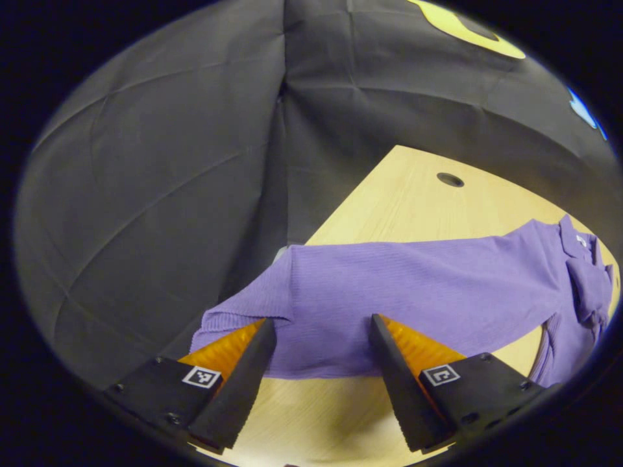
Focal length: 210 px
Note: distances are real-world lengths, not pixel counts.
Pixel [252, 213] and pixel [164, 349] sit about 65.9cm from each other.
In camera coordinates, pixel [495, 248] has a depth of 19.6cm.
Going straight from pixel [477, 331] to pixel [418, 112] covers 58.1cm.
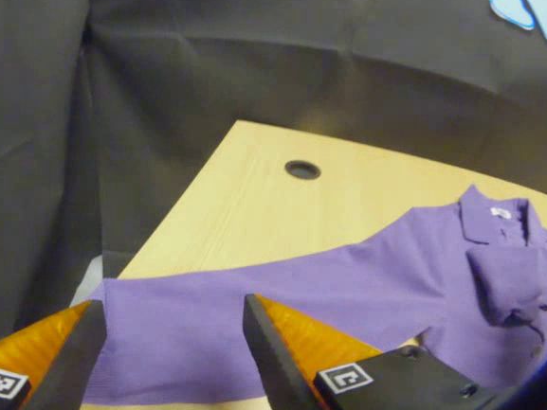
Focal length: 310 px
Pixel [320, 72] and pixel [1, 324] sit about 100.4cm from each other.
In camera coordinates, pixel [123, 29] has a depth of 55.8cm.
Going straight from pixel [165, 162] to pixel [123, 29] covers 42.6cm.
